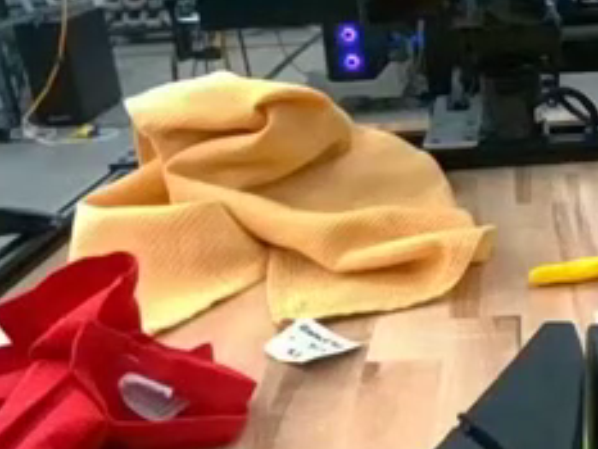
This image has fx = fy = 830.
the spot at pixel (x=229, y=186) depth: 65 cm.
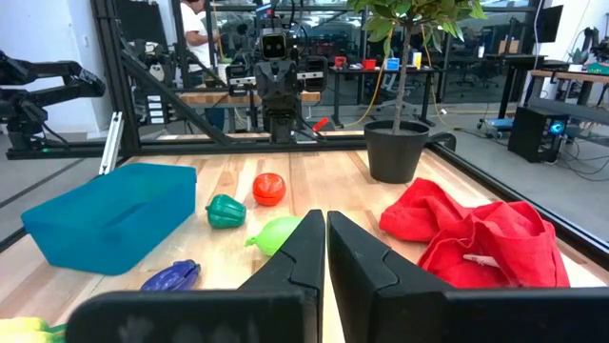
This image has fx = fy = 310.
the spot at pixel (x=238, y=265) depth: 36 cm.
